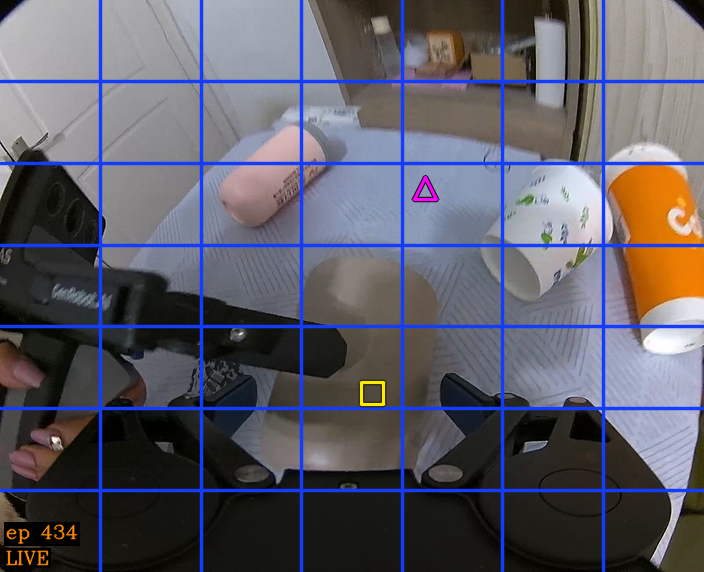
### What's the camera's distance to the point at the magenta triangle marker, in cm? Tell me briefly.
Estimated at 27.6 centimetres.

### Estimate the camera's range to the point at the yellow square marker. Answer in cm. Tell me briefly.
That's 11.3 centimetres.

